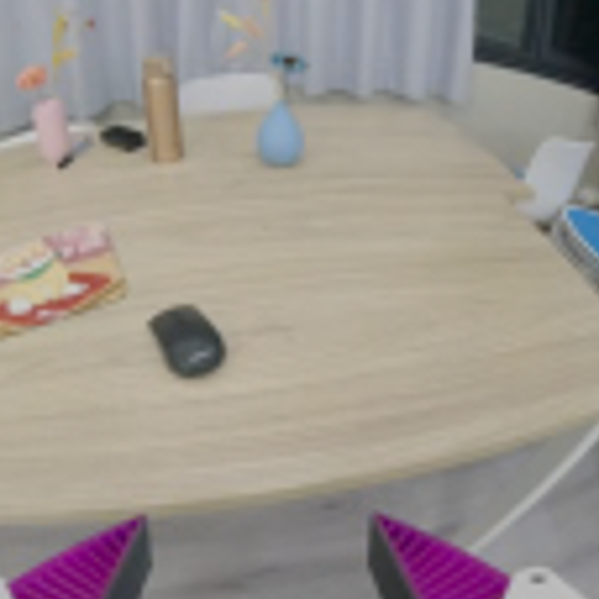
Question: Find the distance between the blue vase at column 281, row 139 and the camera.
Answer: 79.7 cm

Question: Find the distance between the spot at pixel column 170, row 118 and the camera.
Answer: 80.2 cm

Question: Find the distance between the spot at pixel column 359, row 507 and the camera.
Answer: 115.7 cm

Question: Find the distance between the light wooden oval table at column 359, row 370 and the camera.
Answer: 47.8 cm

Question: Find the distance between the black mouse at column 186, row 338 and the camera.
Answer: 45.1 cm

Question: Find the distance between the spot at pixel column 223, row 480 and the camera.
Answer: 36.8 cm

